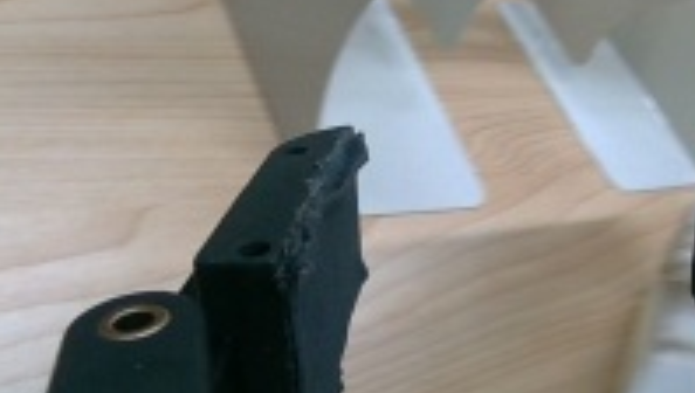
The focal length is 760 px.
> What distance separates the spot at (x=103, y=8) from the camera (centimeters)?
29
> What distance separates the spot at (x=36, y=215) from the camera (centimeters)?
23
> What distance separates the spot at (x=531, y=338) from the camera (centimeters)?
28
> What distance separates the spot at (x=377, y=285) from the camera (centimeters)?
27
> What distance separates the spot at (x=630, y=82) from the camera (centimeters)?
44
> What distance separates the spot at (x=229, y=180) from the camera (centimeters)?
27
